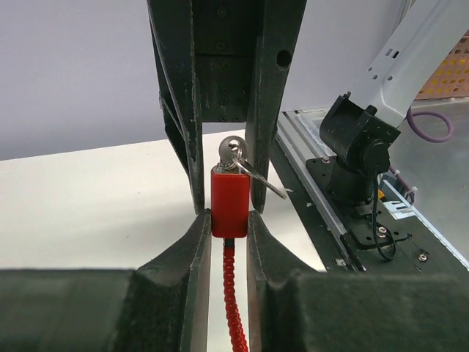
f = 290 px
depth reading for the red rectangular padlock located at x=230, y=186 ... 12.8cm
